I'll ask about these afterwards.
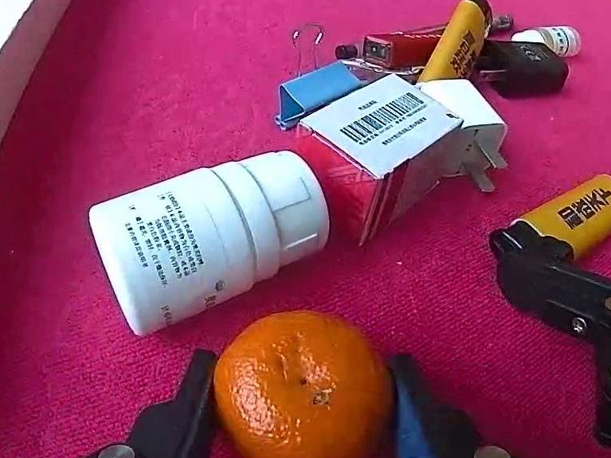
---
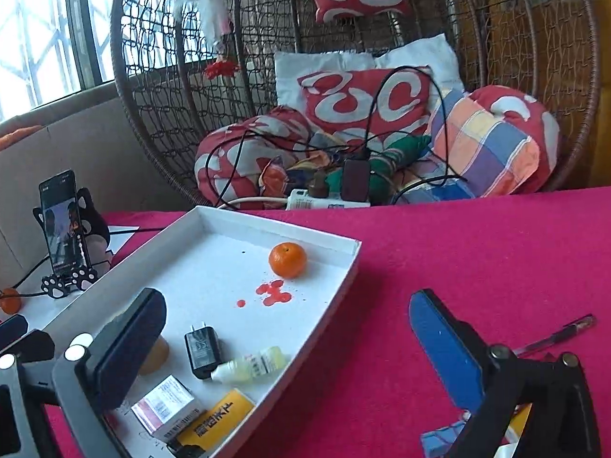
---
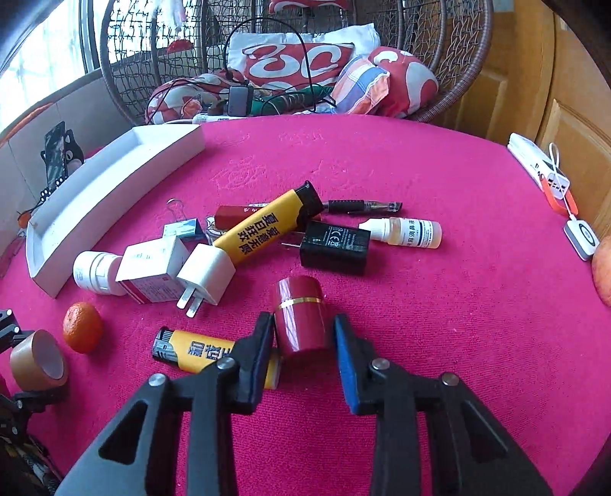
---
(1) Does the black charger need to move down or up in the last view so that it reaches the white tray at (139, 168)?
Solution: up
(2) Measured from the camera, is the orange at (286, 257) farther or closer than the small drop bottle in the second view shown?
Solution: farther
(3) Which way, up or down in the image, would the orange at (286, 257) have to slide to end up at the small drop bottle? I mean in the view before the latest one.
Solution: down
